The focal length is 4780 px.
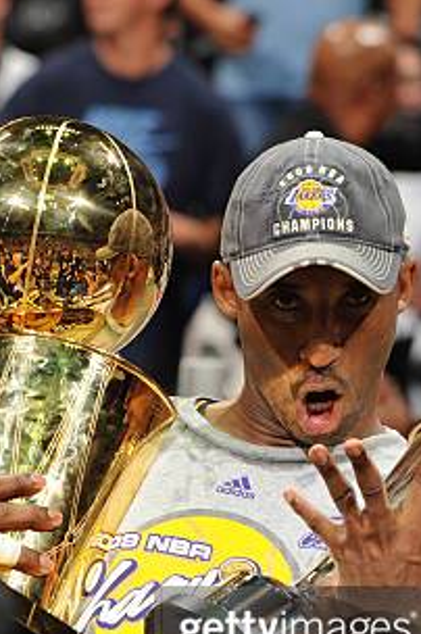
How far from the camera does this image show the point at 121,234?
21.2ft

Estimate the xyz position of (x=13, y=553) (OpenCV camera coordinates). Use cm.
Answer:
(-24, 28, 574)

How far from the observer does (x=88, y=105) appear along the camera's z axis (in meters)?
13.0

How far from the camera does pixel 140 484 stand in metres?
6.29

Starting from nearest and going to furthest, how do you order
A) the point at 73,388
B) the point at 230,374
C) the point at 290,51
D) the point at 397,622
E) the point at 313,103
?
the point at 397,622 < the point at 73,388 < the point at 230,374 < the point at 313,103 < the point at 290,51

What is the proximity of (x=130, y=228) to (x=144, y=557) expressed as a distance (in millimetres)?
616

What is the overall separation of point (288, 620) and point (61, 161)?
4.61 feet

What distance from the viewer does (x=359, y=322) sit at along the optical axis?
6283 mm

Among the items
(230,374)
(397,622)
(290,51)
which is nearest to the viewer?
(397,622)

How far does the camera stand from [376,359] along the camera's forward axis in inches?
249

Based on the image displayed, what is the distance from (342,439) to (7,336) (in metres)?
0.48

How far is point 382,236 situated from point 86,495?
552mm

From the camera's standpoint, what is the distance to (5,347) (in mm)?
6194

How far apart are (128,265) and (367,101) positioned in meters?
6.41

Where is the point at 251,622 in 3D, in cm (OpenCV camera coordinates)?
(4, 33, 520)

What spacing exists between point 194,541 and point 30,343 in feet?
1.14

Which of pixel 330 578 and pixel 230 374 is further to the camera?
pixel 230 374

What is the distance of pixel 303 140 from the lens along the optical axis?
21.2 feet

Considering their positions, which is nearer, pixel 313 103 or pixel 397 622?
pixel 397 622

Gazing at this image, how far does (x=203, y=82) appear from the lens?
13433 millimetres

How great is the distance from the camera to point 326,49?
42.4 ft

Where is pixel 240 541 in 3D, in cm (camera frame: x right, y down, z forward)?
(4, 29, 610)

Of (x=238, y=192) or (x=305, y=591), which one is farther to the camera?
(x=238, y=192)
